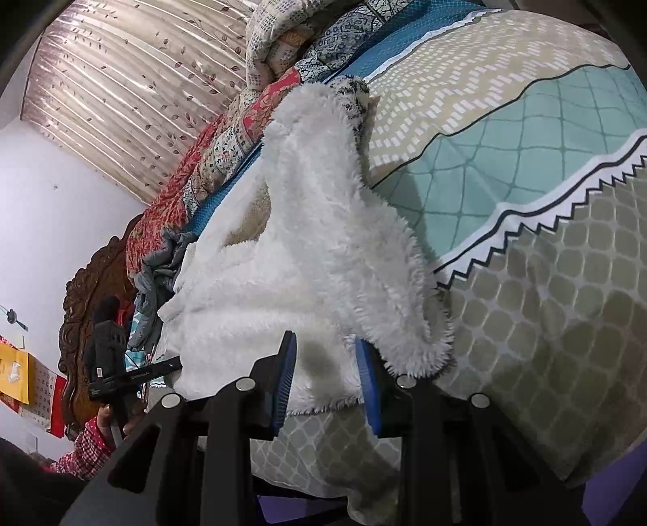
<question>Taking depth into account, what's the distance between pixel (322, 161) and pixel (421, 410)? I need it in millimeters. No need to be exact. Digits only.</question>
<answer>111</answer>
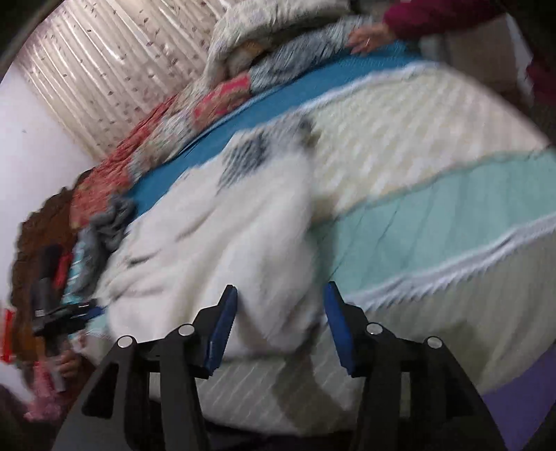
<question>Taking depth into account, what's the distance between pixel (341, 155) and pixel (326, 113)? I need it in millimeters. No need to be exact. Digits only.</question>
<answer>138</answer>
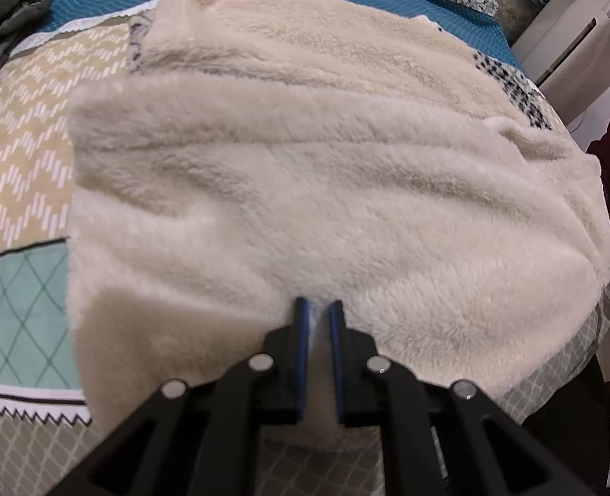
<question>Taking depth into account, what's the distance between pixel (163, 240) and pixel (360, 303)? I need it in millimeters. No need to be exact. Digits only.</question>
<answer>81</answer>
